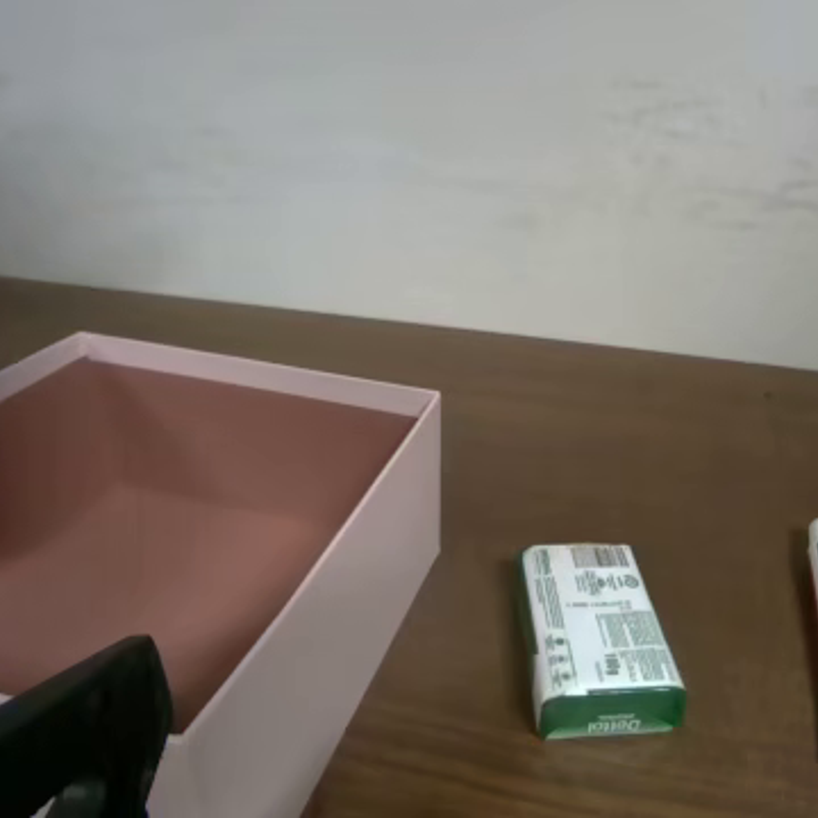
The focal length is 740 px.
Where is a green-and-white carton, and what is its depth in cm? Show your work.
Location: (605, 671)
Edge pixels: (533, 647), (660, 631)
Size in pixels = √((660 − 533)² + (647 − 631)²) = 128 px
Actual size ≈ 5.2 cm
Distance = focal length × actual size / size in pixels = 740 × 5.2 / 128 = 30.1 cm
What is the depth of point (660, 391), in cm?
56.1
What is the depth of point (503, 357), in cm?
59.8
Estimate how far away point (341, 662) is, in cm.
26.9
